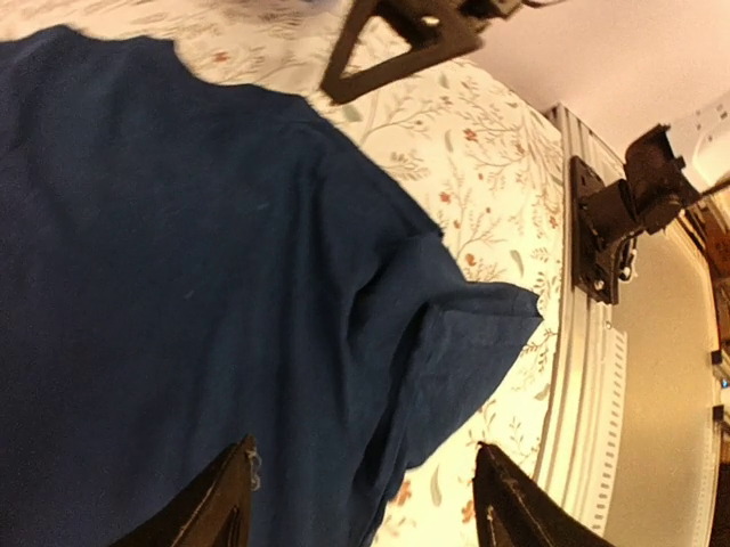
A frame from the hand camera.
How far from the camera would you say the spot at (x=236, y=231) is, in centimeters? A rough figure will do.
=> 23 cm
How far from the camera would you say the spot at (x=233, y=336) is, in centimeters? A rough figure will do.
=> 21 cm
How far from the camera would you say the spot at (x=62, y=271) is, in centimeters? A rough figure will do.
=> 17 cm
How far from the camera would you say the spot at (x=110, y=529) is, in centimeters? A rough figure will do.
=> 14 cm
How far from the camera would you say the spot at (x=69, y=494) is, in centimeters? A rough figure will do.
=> 14 cm
